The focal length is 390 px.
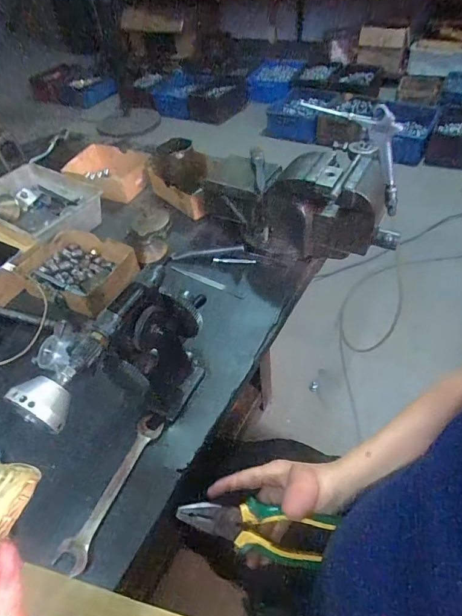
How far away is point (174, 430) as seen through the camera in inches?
19.07

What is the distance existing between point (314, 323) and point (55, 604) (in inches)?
39.31

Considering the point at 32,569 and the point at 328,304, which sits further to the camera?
the point at 328,304

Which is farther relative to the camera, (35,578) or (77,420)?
(77,420)

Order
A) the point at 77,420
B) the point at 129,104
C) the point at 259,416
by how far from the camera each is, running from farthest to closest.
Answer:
the point at 259,416, the point at 129,104, the point at 77,420

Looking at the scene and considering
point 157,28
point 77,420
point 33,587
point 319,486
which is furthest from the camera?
point 157,28

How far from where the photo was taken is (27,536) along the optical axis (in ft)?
1.34

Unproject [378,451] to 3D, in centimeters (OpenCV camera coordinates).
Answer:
(16.1, 15.6, 42.1)

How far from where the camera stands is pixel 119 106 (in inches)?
40.63

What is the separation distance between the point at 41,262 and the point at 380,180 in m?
0.58

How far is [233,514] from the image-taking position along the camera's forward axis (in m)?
0.42

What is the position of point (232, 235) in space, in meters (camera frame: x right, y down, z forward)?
(0.002, -0.129, 0.693)

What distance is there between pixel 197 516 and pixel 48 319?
0.37 metres

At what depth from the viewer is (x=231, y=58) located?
0.48 metres

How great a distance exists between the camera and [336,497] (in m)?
0.41

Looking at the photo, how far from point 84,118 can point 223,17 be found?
2.828ft

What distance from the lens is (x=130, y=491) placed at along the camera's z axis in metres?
0.44

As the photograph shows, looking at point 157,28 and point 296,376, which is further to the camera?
point 296,376

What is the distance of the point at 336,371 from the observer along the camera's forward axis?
1.23 metres

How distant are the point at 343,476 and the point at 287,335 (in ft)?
2.64

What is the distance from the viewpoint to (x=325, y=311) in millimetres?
1182

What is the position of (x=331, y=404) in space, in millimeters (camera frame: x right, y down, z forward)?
(317, 305, 1219)

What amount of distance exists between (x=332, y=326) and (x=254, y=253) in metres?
0.60
